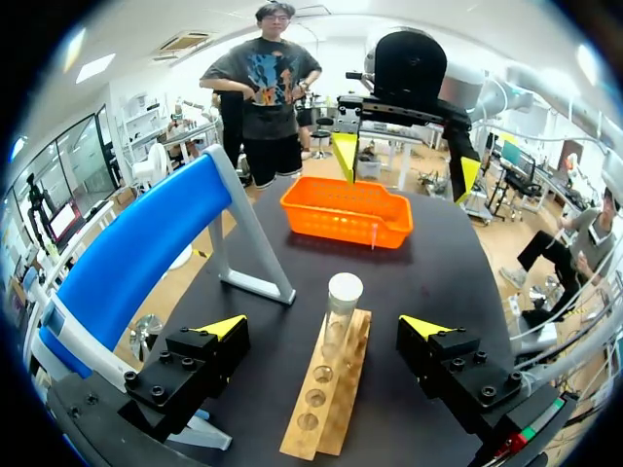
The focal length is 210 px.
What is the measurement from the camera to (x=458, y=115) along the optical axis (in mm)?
146

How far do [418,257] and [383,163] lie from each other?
109.24 inches

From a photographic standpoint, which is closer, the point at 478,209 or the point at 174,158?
the point at 478,209

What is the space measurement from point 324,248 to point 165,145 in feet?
10.305

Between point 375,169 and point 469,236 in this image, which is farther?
point 375,169

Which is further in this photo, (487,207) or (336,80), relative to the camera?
(336,80)

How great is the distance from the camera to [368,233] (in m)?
0.437

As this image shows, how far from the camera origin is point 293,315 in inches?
13.50

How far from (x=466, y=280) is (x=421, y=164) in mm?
3231

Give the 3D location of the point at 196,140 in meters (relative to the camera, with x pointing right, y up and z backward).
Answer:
(-2.277, 1.878, -2.922)

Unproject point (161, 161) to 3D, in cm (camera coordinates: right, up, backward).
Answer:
(-105.9, 54.7, -98.3)

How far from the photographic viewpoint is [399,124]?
0.594 feet

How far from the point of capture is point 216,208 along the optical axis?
21.7cm

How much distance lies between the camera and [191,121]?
7.764 ft

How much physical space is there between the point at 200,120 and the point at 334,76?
3.193 m

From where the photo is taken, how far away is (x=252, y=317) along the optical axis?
337 mm

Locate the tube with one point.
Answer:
(341, 305)

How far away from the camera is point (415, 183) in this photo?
2.418 m
